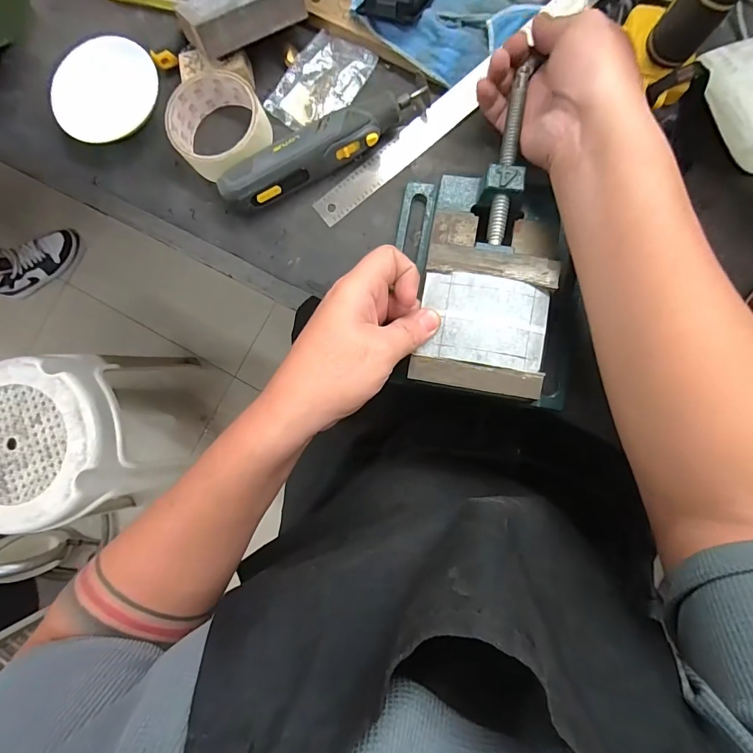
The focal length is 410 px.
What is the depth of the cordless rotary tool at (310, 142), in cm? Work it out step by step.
Edge pixels: (223, 199), (428, 90)
Actual span across the view ≈ 21.0 cm
Apparent span = √((428 - 223)² + (199 - 90)²) = 232 px
Depth = focal length · actual span / apparent span = 410 · 21.0 / 232 = 37.1 cm
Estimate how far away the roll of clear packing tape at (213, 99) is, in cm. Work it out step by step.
Edge pixels: (186, 80), (242, 161)
Actual span across the view ≈ 9.1 cm
Apparent span = √((242 - 186)² + (161 - 80)²) = 98 px
Depth = focal length · actual span / apparent span = 410 · 9.1 / 98 = 38.1 cm
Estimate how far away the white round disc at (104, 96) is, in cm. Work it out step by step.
Edge pixels: (104, 34), (104, 143)
Actual span across the view ≈ 10.3 cm
Apparent span = 143 - 34 = 109 px
Depth = focal length · actual span / apparent span = 410 · 10.3 / 109 = 38.7 cm
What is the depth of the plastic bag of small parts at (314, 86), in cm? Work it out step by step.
Edge pixels: (351, 42), (290, 129)
Actual span across the view ≈ 10.2 cm
Apparent span = √((351 - 290)² + (129 - 42)²) = 106 px
Depth = focal length · actual span / apparent span = 410 · 10.2 / 106 = 39.5 cm
